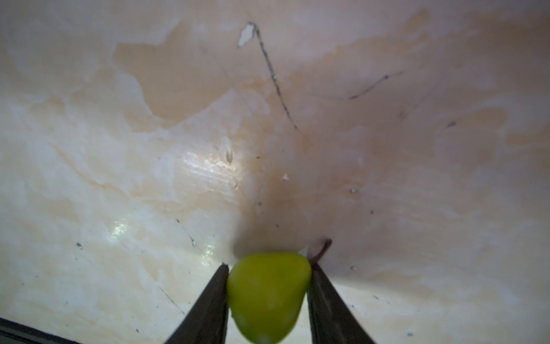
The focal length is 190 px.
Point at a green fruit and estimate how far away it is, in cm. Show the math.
Pixel: (268, 280)
Edge pixels: (228, 298), (303, 298)
Size in pixels = 303 - 228 = 75 px
Physical size ≈ 3.1 cm
Depth = focal length · physical size / size in pixels = 190 · 3.1 / 75 = 7.9 cm
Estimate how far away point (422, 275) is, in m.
0.087
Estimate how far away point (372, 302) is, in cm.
9.8
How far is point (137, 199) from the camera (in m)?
0.094
